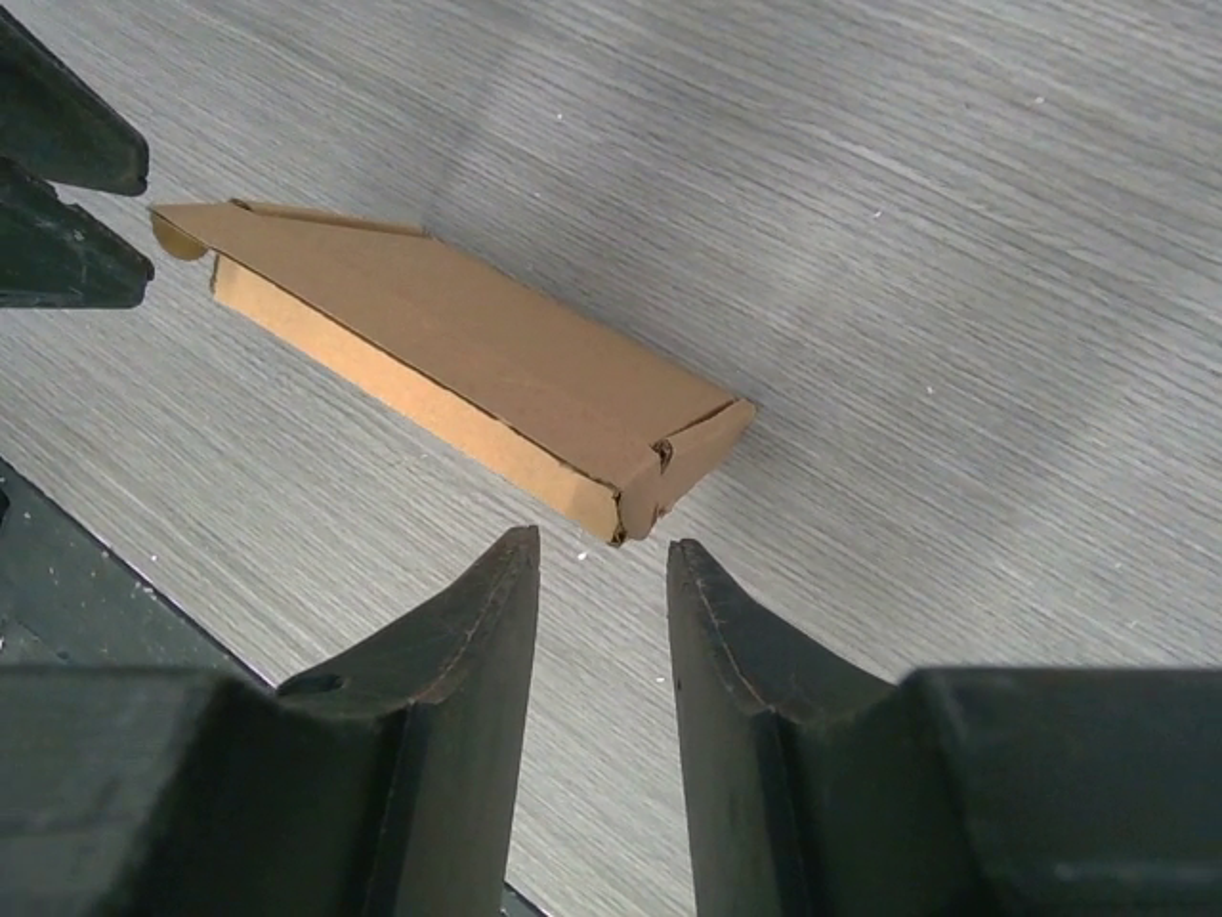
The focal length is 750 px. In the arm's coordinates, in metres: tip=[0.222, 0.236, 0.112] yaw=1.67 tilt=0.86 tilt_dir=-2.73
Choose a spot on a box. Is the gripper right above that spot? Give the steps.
Box: pixel (569, 409)
Where the gripper would land: (602, 546)
Offset right in the image ≈ -0.010 m
Offset up in the image ≈ 0.027 m
Image right, in the arm's axes = (cos(yaw), sin(yaw)) = (cos(1.67), sin(1.67)) = (-0.099, 0.995)
Image up, in the arm's axes = (-sin(yaw), cos(yaw)) = (-0.995, -0.099)
Move = offset right · image right + offset up · image up = -0.010 · (-0.099, 0.995) + 0.027 · (-0.995, -0.099) = (-0.026, -0.013) m
New position = tip + move = (0.222, 0.236) + (-0.026, -0.013) = (0.196, 0.223) m
Distance to move = √((-0.026)² + (-0.013)²) = 0.029 m
Lined up (within 0.02 m)? 0.029 ≥ 0.02, so no
